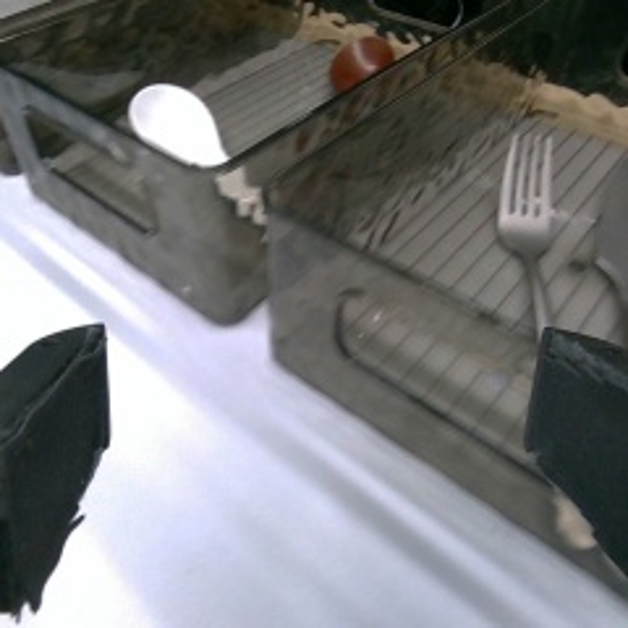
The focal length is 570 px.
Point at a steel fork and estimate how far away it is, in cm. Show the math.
Location: (524, 215)
Endpoints: (498, 234), (553, 234)
Apparent size = 553 - 498 = 55 px
Real size ≈ 2.5 cm
Distance from the camera = focal length · real size / apparent size = 570 · 2.5 / 55 = 25.9 cm
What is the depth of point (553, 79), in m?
0.327
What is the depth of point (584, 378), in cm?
8.3
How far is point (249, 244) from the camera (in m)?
0.214
